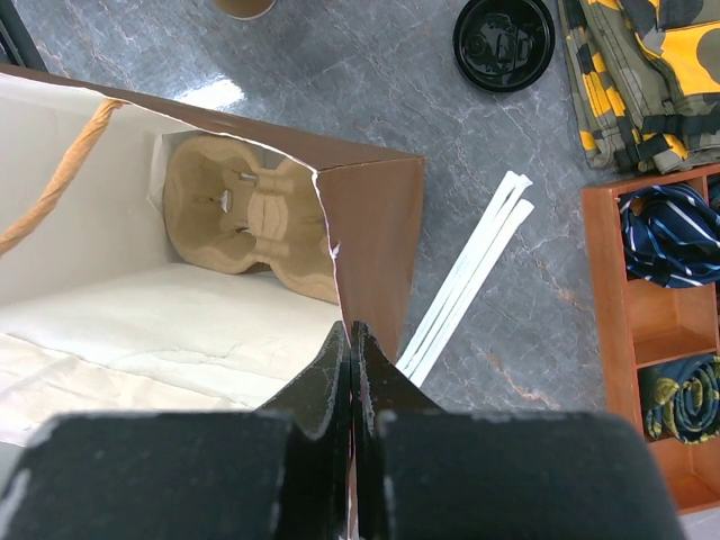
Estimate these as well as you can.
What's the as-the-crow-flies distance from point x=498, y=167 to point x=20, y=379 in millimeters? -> 401mm.
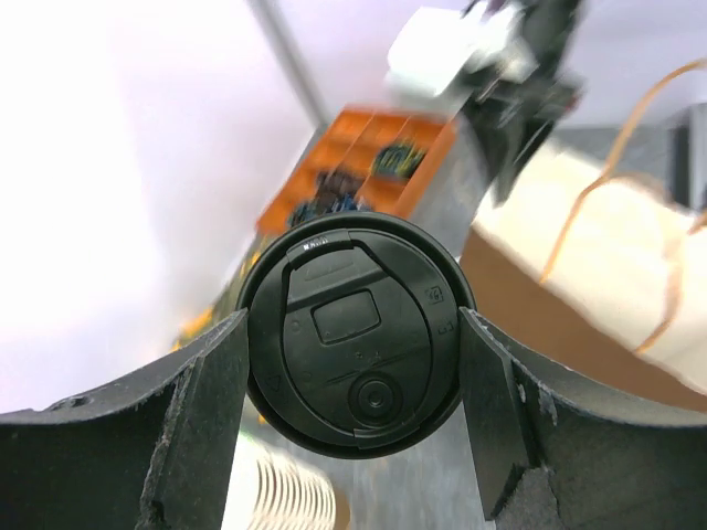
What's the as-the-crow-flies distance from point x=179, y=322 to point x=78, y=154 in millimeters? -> 318mm.
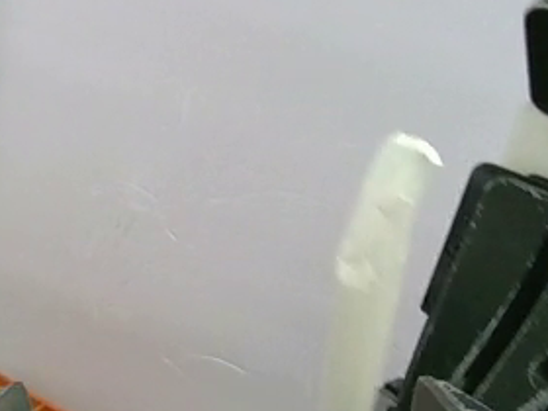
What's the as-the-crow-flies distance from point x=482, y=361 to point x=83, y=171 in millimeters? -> 686mm.
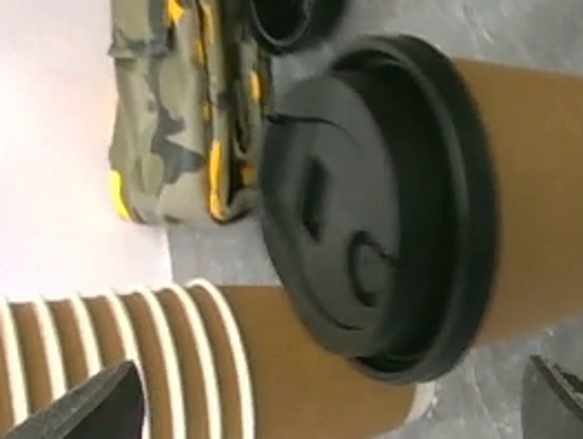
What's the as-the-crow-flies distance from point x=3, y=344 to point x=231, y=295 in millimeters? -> 87mm.
